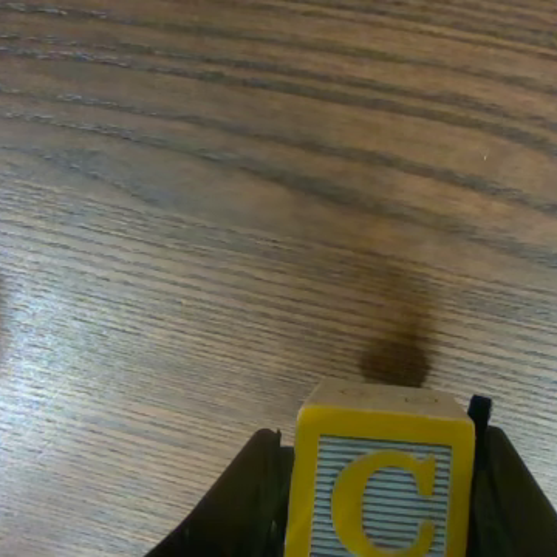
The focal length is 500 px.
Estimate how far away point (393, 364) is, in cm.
11.8
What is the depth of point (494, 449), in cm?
8.0
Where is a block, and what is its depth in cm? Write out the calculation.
Position in the image: (379, 492)
Opposite edges: (294, 467), (469, 481)
Apparent size = √((469 − 294)² + (481 − 467)²) = 176 px
Physical size ≈ 2.7 cm
Depth = focal length × physical size / apparent size = 500 × 2.7 / 176 = 7.7 cm
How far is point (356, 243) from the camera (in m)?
0.110
